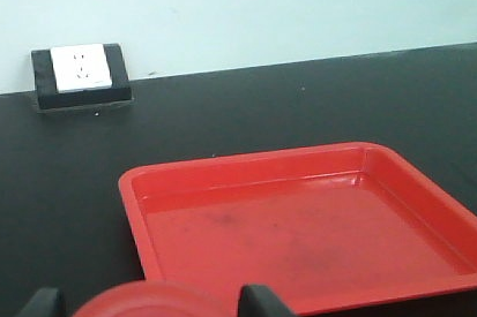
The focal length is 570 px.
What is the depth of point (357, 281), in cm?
52.6
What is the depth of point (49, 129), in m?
0.833
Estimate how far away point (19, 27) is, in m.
0.911
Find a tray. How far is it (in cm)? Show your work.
Pixel: (342, 226)
Endpoints: (137, 250), (469, 212)
Apparent size = sqrt((469 - 137)^2 + (250 - 212)^2) = 334 px
Real size: about 32.8 cm
Distance from the camera = focal length * real size / apparent size = 570 * 32.8 / 334 = 56.0 cm
